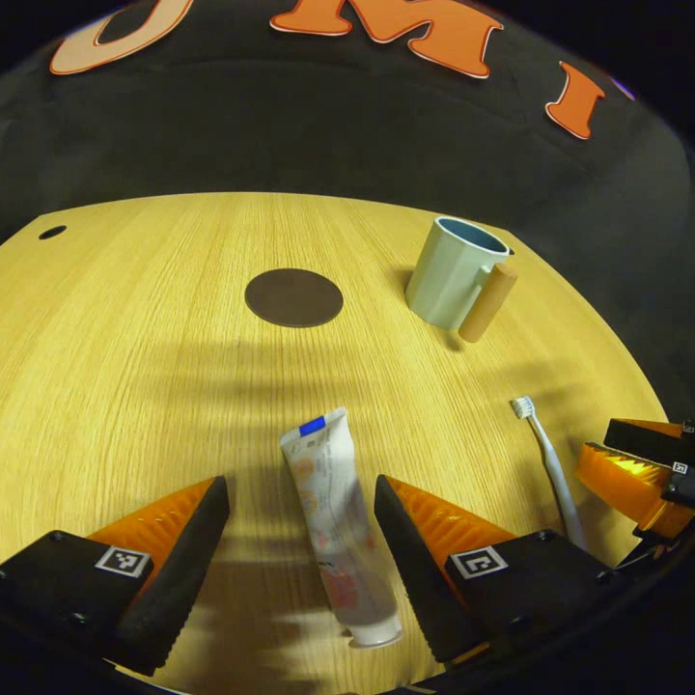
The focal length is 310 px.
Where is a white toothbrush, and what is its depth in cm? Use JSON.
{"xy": [521, 403], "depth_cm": 22.3}
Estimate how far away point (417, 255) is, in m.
0.40
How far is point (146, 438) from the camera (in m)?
0.18
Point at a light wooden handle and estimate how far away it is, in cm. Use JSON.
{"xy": [500, 281], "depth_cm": 19.3}
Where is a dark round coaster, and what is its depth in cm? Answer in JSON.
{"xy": [294, 297], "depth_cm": 29.0}
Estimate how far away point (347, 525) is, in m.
0.13
